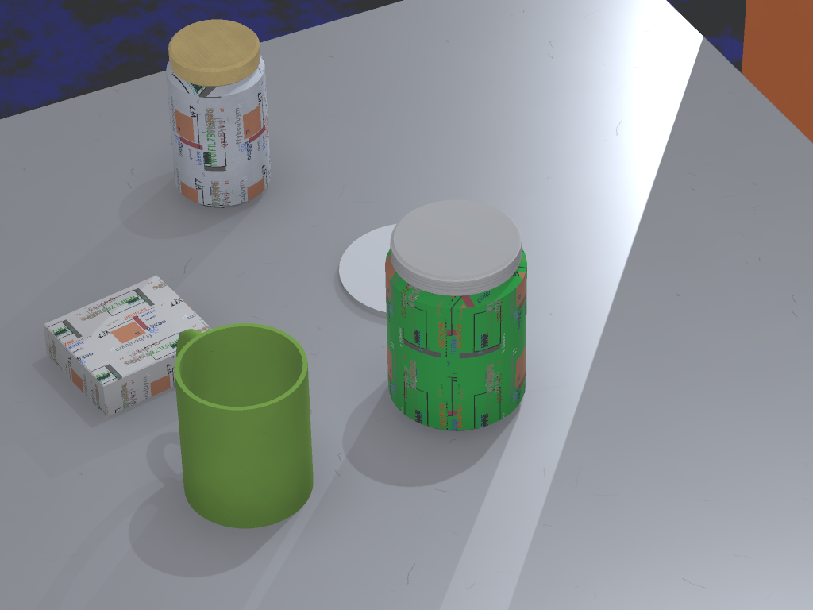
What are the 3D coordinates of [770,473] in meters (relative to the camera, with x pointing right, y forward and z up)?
(0.224, 1.926, -0.104)

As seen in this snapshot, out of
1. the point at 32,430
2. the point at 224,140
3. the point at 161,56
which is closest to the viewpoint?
the point at 32,430

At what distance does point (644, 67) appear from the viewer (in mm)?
2261

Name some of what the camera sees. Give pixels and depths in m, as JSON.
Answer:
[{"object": "jar", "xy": [218, 113], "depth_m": 2.083}, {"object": "mug", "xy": [248, 443], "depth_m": 1.852}]

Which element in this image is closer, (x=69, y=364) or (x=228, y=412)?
(x=228, y=412)

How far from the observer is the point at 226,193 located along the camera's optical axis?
212.6cm

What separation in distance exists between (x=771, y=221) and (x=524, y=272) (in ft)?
0.894

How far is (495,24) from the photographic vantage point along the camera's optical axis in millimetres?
2306

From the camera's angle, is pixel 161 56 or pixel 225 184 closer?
pixel 225 184

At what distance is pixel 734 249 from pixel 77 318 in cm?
44.2

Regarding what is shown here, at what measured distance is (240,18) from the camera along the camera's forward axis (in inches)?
146.11

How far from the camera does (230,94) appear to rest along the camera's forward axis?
6.810 ft

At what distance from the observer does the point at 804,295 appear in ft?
6.752

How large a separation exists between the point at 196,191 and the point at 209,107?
0.245 ft

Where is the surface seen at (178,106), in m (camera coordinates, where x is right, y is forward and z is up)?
(-0.152, 2.093, 0.133)

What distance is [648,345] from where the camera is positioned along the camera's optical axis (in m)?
2.021

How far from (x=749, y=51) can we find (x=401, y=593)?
830mm

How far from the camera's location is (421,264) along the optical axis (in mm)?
1891
